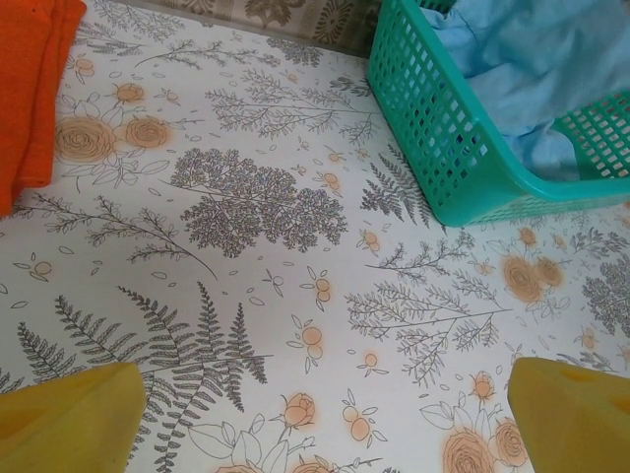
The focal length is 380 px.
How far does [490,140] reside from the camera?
0.782 ft

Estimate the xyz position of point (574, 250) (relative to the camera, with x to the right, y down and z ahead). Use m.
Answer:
(0.267, 0.014, 0.396)

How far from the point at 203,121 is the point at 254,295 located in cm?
14.5

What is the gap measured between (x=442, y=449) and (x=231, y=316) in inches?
6.13

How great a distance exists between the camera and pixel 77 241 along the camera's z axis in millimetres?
218

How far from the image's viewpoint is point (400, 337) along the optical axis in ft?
0.88

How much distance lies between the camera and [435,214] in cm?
33.3

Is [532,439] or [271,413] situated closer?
[532,439]

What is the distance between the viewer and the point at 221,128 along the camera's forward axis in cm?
29.9

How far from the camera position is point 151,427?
7.43 inches

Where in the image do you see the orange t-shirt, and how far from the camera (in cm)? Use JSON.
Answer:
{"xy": [34, 89], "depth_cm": 23.5}

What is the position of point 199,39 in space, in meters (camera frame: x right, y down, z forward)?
(-0.106, -0.176, 0.340)

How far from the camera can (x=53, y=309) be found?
19.8cm

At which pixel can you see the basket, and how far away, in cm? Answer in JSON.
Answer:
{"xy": [443, 148], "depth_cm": 29.8}

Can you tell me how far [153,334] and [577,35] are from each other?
0.39 metres

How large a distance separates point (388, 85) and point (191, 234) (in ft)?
0.75

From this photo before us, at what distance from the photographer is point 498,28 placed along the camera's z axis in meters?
0.34

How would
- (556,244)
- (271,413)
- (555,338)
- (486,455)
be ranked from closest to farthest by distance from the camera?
(271,413), (486,455), (555,338), (556,244)

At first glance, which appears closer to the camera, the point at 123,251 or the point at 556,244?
the point at 123,251
